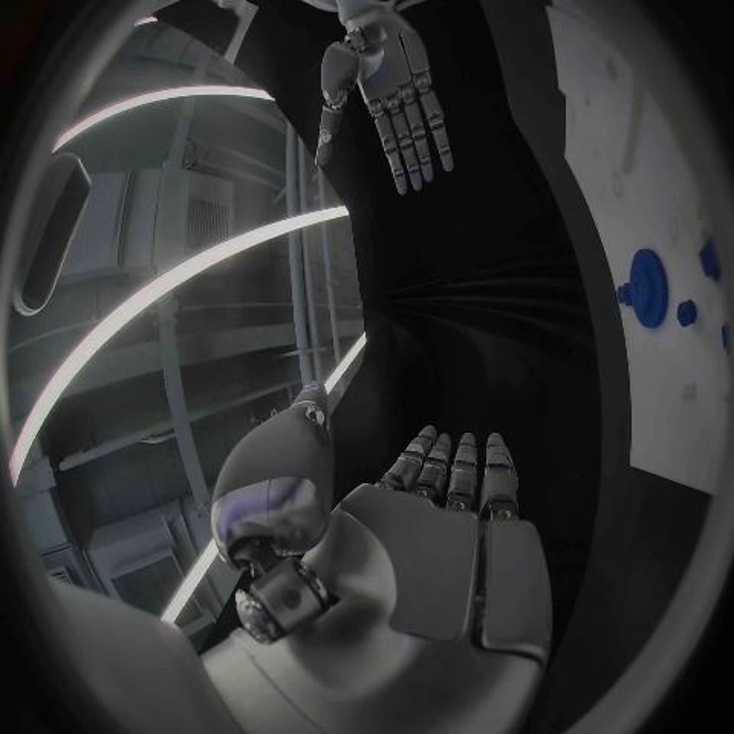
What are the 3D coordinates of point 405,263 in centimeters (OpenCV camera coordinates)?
(25.0, -56.7, 130.1)

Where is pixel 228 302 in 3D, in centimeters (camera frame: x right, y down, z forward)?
(-149.8, -57.4, 185.9)

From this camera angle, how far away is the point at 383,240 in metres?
1.409

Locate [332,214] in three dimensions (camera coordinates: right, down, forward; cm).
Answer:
(-36.4, -124.3, 183.5)

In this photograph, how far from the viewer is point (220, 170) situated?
63.99 inches

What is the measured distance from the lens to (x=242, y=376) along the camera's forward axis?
1980 mm

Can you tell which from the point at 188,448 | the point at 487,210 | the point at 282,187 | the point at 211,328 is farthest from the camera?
the point at 282,187

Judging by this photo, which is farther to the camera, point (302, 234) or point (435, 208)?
point (302, 234)

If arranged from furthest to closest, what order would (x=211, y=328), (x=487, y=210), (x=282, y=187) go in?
(x=282, y=187) > (x=211, y=328) > (x=487, y=210)

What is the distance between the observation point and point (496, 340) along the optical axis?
877 mm

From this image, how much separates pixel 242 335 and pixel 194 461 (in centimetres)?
108.7

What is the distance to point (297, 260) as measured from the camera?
2.050 m

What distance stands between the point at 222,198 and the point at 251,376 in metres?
1.725

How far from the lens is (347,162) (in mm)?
1174

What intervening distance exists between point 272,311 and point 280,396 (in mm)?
820

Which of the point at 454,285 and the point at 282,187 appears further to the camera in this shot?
the point at 282,187

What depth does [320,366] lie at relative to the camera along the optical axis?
2.286 metres

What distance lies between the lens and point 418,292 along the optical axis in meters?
1.239

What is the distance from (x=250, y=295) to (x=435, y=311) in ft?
6.474

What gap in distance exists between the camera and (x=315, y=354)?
7.340ft

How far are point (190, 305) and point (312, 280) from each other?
1348mm

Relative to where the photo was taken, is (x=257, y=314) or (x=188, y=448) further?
(x=257, y=314)

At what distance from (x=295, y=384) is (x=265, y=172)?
228.9 centimetres
